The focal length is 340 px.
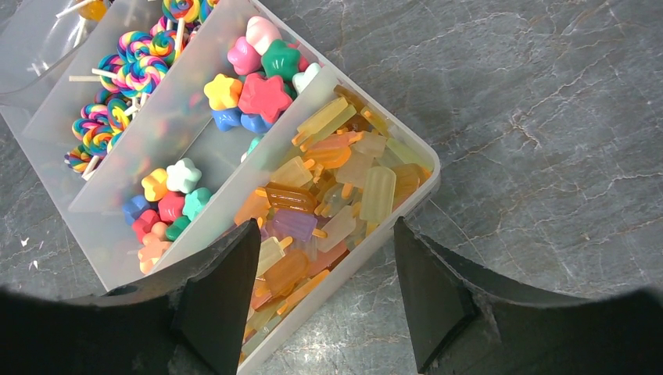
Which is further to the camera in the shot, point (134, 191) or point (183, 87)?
point (134, 191)

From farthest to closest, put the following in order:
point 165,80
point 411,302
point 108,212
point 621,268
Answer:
1. point 108,212
2. point 165,80
3. point 621,268
4. point 411,302

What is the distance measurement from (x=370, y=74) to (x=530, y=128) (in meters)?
0.093

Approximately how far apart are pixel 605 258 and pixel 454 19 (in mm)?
147

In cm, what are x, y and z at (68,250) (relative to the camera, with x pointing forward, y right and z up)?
(27.9, -21.8, -5.1)

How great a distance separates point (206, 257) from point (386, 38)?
0.553 ft

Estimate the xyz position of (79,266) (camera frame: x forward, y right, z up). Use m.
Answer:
(0.273, -0.204, -0.063)

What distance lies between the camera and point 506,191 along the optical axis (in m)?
0.175

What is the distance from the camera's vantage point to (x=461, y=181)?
0.601ft

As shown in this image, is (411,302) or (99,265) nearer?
(411,302)

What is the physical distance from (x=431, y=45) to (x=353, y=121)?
68 mm

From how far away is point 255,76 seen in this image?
196mm

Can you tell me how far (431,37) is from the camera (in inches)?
7.69

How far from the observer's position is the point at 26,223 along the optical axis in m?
0.299

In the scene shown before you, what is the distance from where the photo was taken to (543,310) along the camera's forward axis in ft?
0.148

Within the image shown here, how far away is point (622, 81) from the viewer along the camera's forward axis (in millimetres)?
163

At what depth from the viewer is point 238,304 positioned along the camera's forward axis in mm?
113

